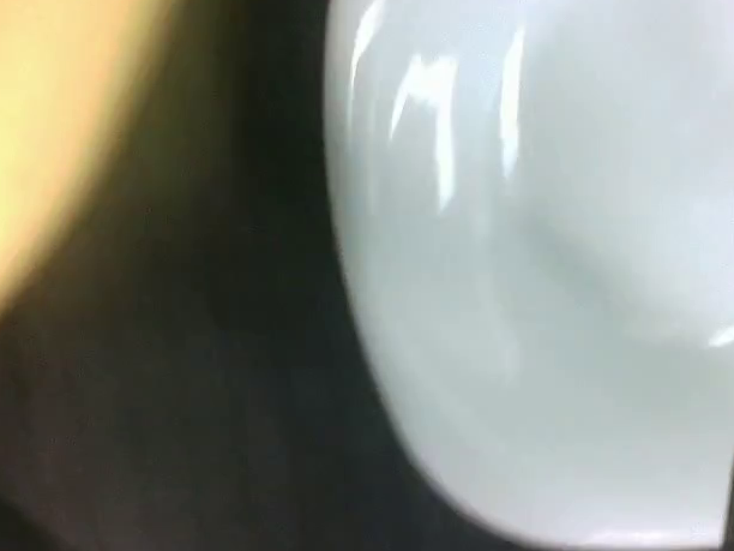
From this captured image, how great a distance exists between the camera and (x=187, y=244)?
22.0cm

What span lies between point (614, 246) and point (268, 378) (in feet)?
0.250

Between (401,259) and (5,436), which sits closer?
(401,259)

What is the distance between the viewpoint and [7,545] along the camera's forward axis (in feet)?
0.788

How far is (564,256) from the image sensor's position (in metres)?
0.210

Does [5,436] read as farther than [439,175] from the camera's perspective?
Yes

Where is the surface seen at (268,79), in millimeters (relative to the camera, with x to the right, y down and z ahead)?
(-19, -37, 208)

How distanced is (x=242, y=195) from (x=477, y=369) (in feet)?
0.188

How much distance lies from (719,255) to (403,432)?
0.070m

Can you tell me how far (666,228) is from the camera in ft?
0.677

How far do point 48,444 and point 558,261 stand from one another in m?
0.114

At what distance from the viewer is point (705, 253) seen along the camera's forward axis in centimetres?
20.7

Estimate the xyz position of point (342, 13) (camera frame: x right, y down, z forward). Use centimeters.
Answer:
(-0.4, -4.6, 19.0)

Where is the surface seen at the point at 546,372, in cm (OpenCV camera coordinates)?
(3.5, 1.9, 21.2)

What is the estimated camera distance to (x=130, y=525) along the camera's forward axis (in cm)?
24.2

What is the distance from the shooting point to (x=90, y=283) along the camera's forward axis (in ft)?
0.738

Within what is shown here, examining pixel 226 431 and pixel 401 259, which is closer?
pixel 401 259

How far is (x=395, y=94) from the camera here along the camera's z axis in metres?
0.190

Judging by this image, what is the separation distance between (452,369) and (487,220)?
0.029 meters

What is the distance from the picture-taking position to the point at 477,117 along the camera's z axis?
0.642 feet

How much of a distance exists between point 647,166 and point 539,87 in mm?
27
